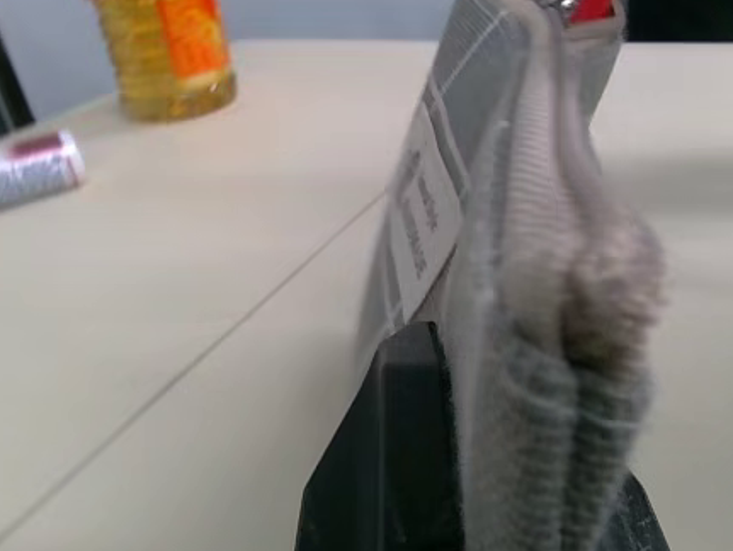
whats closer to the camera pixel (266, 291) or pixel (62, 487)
Pixel (62, 487)

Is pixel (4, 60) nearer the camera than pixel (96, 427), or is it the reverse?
Pixel (96, 427)

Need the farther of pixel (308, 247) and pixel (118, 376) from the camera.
Pixel (308, 247)

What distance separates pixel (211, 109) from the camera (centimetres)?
Around 59.2 cm

